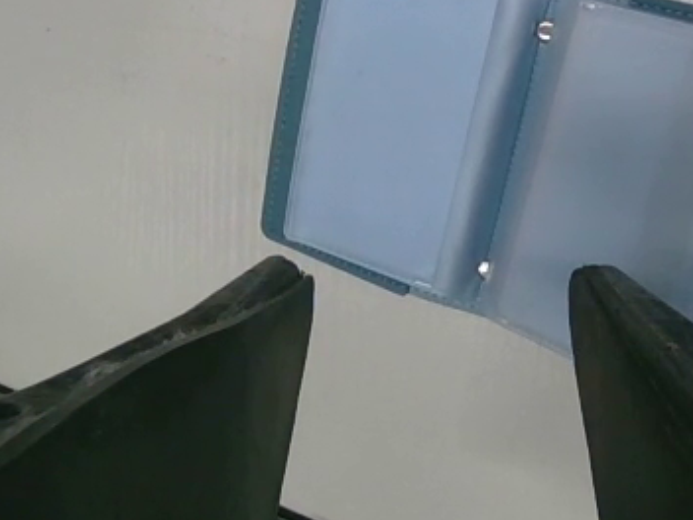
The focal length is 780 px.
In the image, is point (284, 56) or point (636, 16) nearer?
point (636, 16)

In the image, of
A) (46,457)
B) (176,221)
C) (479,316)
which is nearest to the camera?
(46,457)

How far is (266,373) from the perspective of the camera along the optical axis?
119 millimetres

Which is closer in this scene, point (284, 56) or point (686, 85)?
point (686, 85)

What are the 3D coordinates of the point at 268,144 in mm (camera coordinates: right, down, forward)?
(-26, -39, 266)

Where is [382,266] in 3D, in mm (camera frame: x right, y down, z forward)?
(12, 2, 239)

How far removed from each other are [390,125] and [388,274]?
1.81 inches

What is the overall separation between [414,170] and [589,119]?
2.15 inches

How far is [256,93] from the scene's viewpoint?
264 mm

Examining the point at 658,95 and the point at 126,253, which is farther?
the point at 126,253

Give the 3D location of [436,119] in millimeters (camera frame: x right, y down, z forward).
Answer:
(26, -40, 218)

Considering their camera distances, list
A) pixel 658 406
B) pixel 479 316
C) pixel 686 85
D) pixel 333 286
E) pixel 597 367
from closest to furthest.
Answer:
1. pixel 658 406
2. pixel 597 367
3. pixel 686 85
4. pixel 479 316
5. pixel 333 286

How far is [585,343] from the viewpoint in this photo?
0.130 m

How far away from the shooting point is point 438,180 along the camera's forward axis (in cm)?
22.3

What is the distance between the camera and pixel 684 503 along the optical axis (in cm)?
7.8

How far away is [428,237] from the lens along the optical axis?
0.229m

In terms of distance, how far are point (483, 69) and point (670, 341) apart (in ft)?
0.424

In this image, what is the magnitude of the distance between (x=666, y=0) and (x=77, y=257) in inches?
9.70

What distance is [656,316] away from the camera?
104 mm

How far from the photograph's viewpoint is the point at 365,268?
0.802ft

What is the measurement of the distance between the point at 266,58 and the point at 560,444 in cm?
15.5

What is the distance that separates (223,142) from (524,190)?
11.5 cm

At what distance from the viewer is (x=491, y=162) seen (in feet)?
0.697
